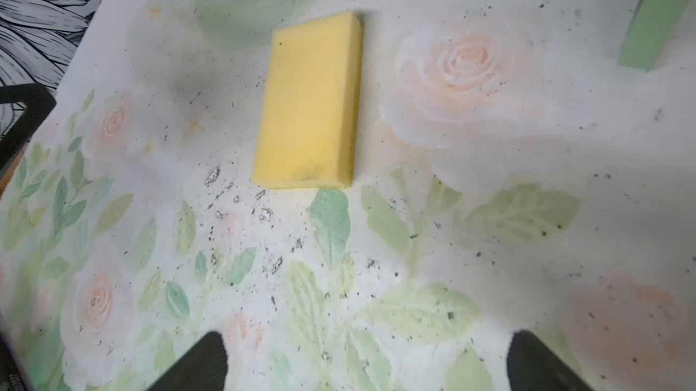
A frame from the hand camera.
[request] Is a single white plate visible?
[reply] no
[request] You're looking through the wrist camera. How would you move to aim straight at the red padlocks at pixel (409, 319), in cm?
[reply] I don't see the red padlocks anywhere in the frame.
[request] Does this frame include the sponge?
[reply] yes
